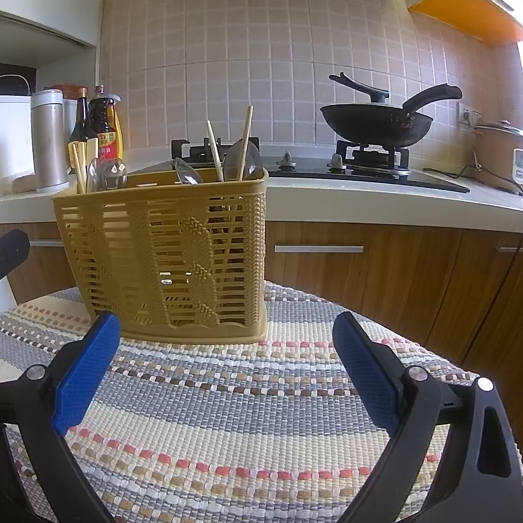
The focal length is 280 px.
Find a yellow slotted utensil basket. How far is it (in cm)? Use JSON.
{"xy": [166, 259], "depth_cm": 21.2}
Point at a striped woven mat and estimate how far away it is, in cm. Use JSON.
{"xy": [229, 407], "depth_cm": 17.7}
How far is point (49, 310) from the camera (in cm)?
29.1
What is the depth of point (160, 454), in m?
0.139
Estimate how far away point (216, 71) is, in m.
0.836
